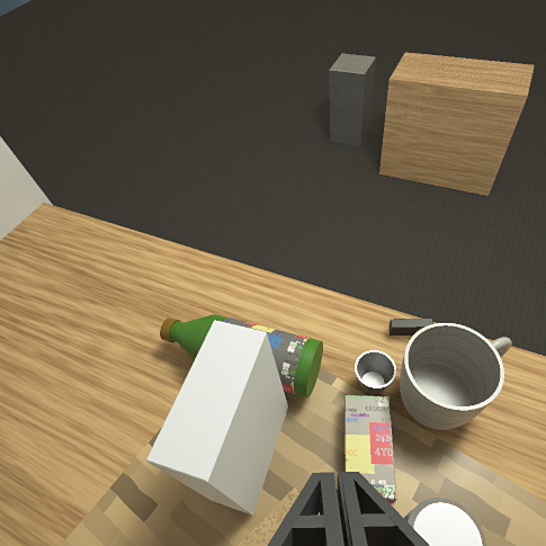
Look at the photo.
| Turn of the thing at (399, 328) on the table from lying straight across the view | 4° |
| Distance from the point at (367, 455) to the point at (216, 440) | 0.189m |
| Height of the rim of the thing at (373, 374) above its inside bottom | 0.038m |
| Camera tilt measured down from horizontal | 51° |
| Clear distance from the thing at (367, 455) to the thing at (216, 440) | 0.066m |
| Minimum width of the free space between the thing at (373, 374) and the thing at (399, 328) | 0.052m |
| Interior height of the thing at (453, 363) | 0.081m |
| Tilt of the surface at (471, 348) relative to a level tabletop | 88° |
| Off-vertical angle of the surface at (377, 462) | 90° |
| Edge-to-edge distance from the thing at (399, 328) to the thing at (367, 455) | 0.095m |
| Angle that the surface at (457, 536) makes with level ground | 0° |
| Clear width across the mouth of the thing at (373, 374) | 0.041m |
